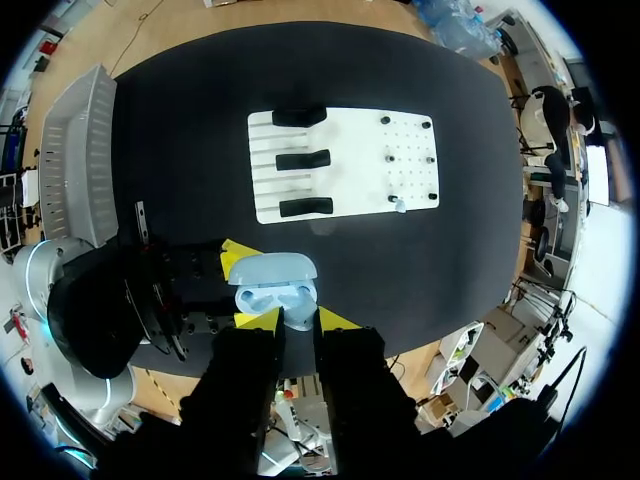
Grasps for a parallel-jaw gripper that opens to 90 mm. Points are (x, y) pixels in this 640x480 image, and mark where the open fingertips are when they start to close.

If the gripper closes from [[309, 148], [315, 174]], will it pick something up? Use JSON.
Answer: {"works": true}

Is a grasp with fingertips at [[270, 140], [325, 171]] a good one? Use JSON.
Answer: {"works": false, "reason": "slips"}

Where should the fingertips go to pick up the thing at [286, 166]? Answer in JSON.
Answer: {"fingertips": [[299, 146], [302, 177]]}

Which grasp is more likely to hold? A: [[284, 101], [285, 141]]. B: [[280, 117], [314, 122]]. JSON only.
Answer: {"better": "A", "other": "too_narrow"}

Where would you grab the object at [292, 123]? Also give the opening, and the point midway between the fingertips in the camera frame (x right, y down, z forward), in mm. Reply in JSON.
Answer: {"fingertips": [[297, 104], [298, 136]], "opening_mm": 46, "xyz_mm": [-12, -150, 251]}

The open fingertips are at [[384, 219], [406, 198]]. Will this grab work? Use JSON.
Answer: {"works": true}

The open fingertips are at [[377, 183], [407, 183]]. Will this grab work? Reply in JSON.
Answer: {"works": false, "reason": "misses"}

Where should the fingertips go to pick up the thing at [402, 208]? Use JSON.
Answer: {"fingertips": [[378, 204], [407, 203]]}

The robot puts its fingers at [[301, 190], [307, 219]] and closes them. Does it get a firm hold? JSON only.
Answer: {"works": true}

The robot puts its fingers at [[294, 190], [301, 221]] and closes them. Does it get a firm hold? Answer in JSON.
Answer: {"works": true}

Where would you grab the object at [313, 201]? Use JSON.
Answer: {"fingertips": [[302, 190], [305, 221]]}

